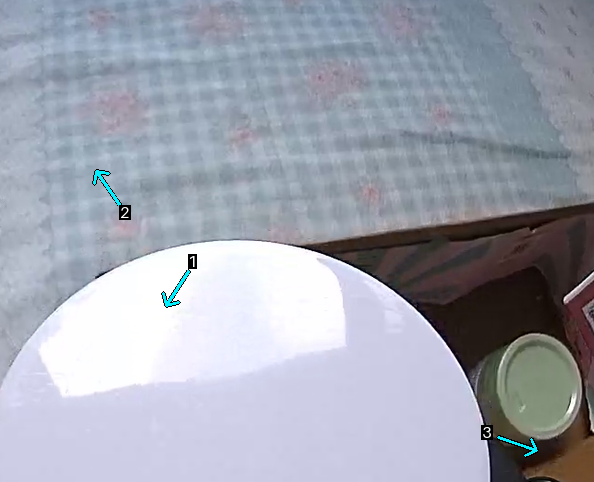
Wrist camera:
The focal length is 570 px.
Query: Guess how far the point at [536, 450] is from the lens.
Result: Roughly 34.2 centimetres.
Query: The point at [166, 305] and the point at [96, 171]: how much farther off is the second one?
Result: About 29.8 centimetres.
